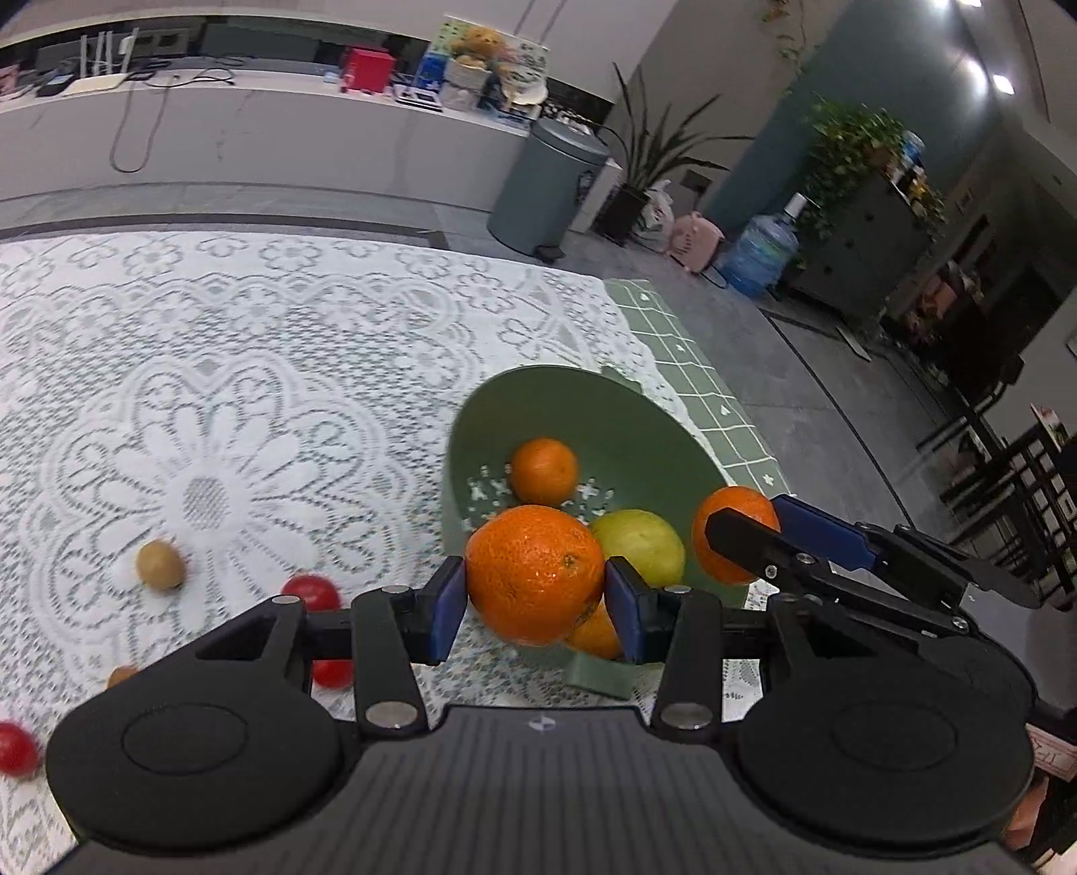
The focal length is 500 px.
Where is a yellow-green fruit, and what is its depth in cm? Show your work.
Pixel: (637, 536)
Edges: (600, 517), (683, 569)
Size in pixels = √((683 − 600)² + (569 − 517)²) = 98 px
Real size ≈ 6.1 cm
Depth = focal length × real size ÷ size in pixels = 500 × 6.1 ÷ 98 = 31.1 cm
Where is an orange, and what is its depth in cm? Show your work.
Pixel: (536, 563)
Edges: (493, 518), (575, 627)
Size in pixels = √((575 − 493)² + (627 − 518)²) = 136 px
Real size ≈ 4.0 cm
Depth = focal length × real size ÷ size in pixels = 500 × 4.0 ÷ 136 = 14.7 cm
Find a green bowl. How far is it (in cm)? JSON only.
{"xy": [637, 457], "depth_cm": 35.6}
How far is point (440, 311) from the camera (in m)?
0.44
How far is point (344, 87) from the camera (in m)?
1.11
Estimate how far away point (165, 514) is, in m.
0.22
